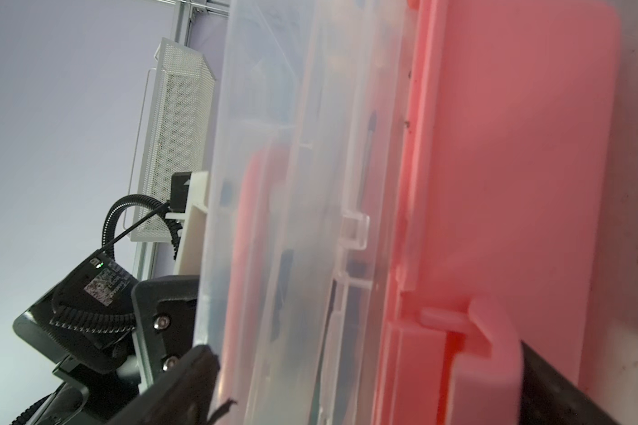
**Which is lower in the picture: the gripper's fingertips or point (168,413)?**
Point (168,413) is lower in the picture.

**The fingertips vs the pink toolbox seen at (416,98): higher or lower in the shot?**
The fingertips are lower in the shot.

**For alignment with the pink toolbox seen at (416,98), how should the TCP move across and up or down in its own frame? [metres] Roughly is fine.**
The gripper should go 0.02 metres right and 0.07 metres up.

